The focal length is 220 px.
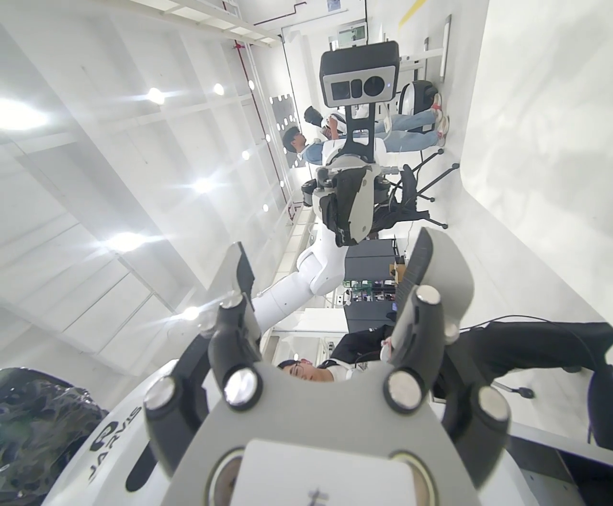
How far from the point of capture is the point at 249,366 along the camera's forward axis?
63mm

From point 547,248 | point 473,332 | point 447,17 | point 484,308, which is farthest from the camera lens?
point 447,17

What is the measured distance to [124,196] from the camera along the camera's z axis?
2.94 metres

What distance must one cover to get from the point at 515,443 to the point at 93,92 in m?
4.54

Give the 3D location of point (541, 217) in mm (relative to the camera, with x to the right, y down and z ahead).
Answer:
(217, -20, 214)

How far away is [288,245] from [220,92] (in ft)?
13.23

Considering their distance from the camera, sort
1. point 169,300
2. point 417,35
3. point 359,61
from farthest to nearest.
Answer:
point 169,300
point 417,35
point 359,61

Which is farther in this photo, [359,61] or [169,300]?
[169,300]

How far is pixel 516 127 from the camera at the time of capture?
24.1cm

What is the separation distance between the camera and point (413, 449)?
0.160ft

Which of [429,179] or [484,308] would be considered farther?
[429,179]

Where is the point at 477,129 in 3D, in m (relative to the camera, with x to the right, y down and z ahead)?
(0.232, -0.163, 0.323)

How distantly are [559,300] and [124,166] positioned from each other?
4.47 meters

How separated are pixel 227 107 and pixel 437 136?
176.02 inches

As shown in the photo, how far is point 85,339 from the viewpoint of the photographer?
2537mm

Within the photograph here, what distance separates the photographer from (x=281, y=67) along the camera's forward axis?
5374mm

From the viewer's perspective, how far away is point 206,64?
4.27 m

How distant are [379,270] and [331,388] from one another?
14.297ft

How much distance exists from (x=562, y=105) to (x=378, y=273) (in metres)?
4.20

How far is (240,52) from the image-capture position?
516.0 cm

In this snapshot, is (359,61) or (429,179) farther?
(429,179)

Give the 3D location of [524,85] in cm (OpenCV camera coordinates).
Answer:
(21.2, -16.1, 22.6)

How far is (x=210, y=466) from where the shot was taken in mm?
46
